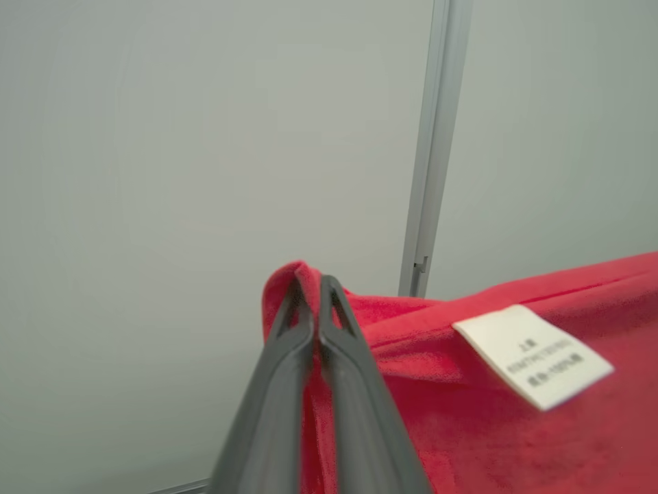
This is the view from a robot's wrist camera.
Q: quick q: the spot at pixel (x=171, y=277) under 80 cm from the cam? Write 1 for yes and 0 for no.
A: 1
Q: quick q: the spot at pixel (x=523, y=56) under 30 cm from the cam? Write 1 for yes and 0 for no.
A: 0
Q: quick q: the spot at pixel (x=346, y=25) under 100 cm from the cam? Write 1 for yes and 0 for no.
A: 1
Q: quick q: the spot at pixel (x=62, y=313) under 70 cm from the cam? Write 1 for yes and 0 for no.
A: 1
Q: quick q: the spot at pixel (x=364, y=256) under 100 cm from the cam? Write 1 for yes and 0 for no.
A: 1
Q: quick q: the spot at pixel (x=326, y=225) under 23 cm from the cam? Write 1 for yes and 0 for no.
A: 0
